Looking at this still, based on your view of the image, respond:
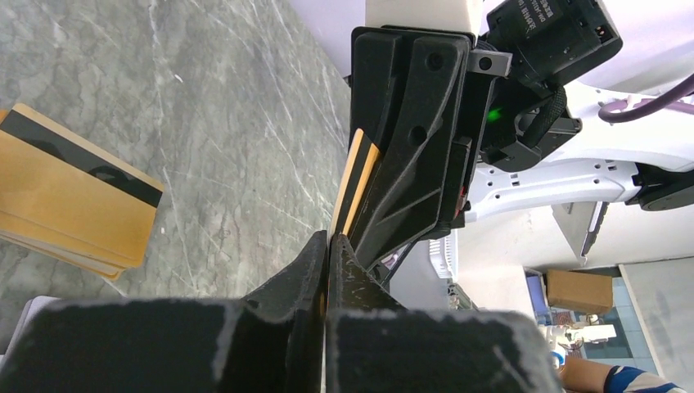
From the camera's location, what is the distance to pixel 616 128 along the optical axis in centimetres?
30.7

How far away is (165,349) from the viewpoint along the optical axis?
0.031 metres

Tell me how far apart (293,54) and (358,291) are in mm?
447

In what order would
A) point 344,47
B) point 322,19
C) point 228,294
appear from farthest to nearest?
point 344,47
point 322,19
point 228,294

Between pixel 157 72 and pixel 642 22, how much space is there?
730mm

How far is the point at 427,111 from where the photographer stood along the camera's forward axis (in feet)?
0.518

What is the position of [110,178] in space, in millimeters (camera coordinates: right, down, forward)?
(-139, -12, 206)

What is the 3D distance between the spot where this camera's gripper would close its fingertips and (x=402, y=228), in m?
0.057

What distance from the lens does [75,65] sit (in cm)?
22.0

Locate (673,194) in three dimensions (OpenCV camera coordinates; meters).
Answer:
(0.357, -0.005, 0.381)

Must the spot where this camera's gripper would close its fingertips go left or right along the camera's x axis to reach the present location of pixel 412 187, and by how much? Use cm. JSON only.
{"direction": "right", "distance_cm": 4.0}

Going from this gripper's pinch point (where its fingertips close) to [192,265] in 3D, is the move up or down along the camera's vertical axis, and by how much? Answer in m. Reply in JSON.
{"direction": "down", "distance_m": 0.032}

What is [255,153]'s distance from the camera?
356 mm

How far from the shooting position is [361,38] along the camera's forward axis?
166 mm

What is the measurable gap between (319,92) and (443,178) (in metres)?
0.371

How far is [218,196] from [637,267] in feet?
9.187

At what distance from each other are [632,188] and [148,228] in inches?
18.91

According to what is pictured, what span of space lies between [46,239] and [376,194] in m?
0.164

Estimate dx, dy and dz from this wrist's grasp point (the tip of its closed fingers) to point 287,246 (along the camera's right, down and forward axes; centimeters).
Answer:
(-5.4, 3.1, 21.6)

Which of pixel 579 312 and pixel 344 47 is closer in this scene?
pixel 344 47

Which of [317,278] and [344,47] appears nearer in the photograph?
[317,278]

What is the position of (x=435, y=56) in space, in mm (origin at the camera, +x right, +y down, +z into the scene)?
(39, -62, 154)

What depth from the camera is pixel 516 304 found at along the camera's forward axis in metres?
2.251

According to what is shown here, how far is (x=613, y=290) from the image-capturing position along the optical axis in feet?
7.360

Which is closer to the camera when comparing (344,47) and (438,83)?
(438,83)

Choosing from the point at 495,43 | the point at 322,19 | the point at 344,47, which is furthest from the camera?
the point at 344,47

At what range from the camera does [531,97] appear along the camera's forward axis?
25.0cm
